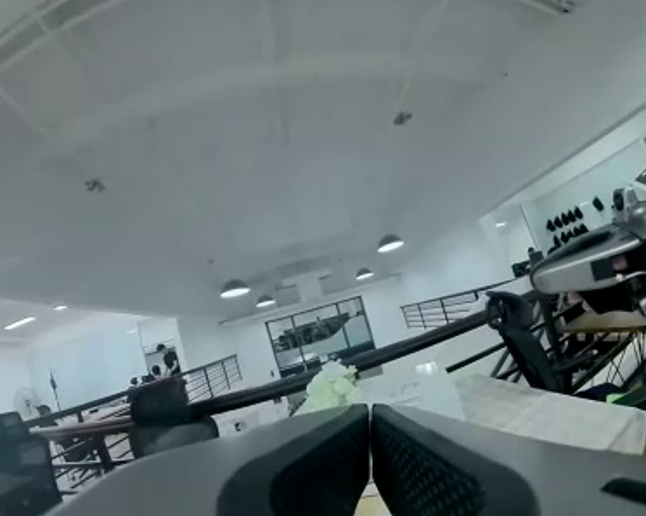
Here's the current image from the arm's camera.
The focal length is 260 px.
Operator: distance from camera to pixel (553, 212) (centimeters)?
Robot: The depth is 395 centimeters.
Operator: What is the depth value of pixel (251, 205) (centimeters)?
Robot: Approximately 430 centimeters.
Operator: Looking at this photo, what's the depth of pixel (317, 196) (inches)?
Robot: I'd say 177 inches.
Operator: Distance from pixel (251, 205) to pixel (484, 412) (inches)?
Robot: It's about 166 inches.
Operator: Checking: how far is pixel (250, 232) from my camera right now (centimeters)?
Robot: 500 centimeters or so.
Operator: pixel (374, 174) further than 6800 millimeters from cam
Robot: No.
